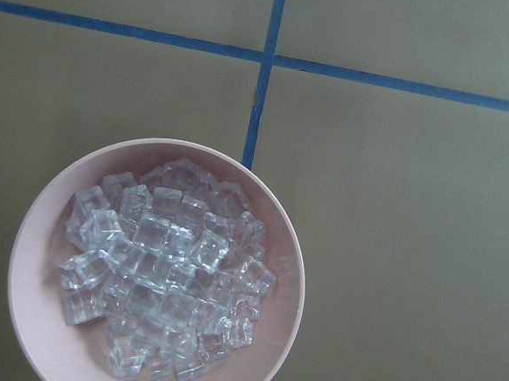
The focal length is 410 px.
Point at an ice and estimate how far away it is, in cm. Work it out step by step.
Location: (114, 184)
Edges: (105, 196), (134, 181)
Size in pixels = sqrt((134 - 105)**2 + (196 - 181)**2) = 33 px
True size ~ 2.5 cm
Distance = focal length * true size / size in pixels = 410 * 2.5 / 33 = 31.1 cm
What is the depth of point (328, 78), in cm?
37.7
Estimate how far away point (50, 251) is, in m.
0.31
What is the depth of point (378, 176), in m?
0.38
